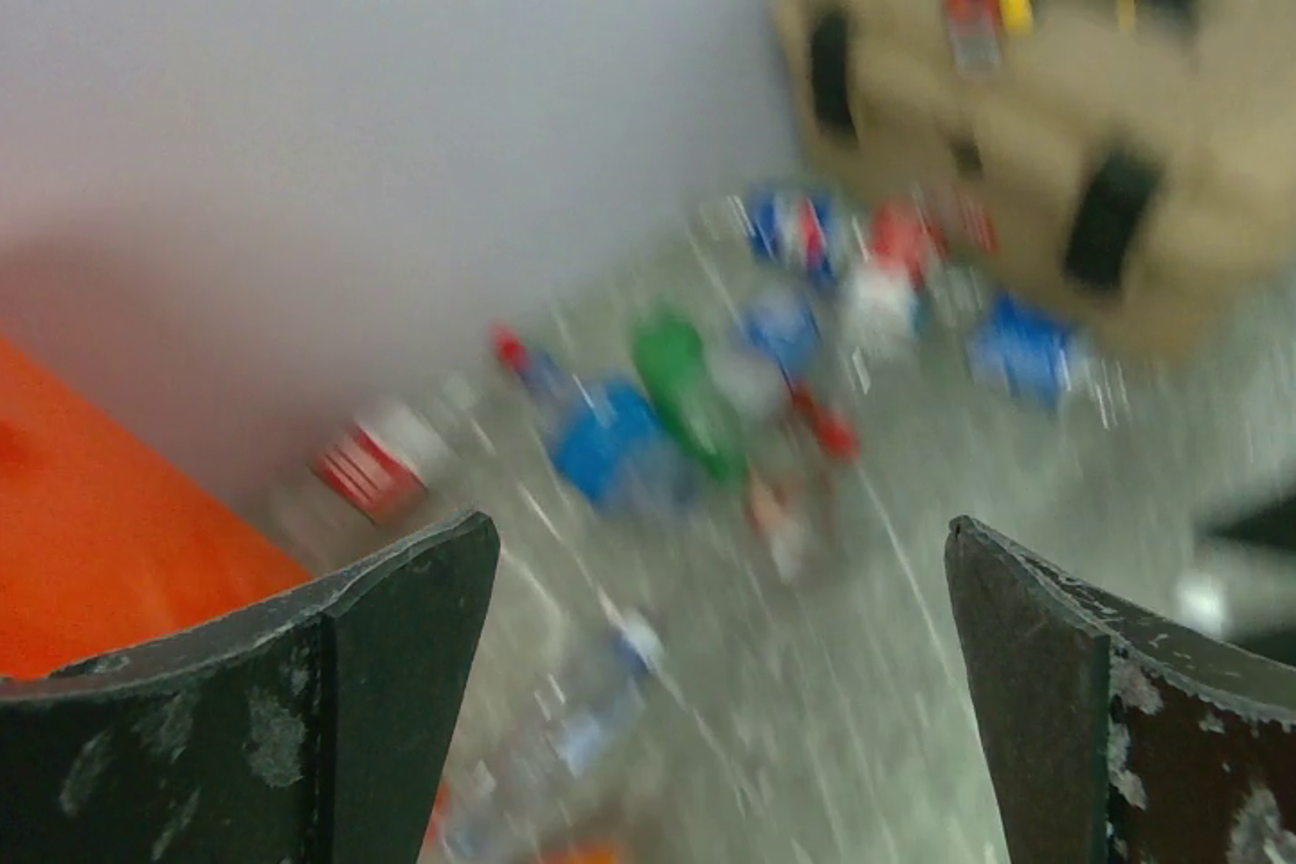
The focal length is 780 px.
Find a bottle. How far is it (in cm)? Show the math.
Position in the image: (495, 819)
Opposite edges: (524, 718), (590, 774)
Size in the image = √((590 - 524)² + (774 - 718)²) = 87 px
Physical size ≈ 5.9 cm
Distance from the camera = focal length · physical size / size in the image = 780 · 5.9 / 87 = 52.9 cm
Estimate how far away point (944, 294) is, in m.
0.689
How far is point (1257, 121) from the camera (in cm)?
45.8
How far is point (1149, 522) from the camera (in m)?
0.559
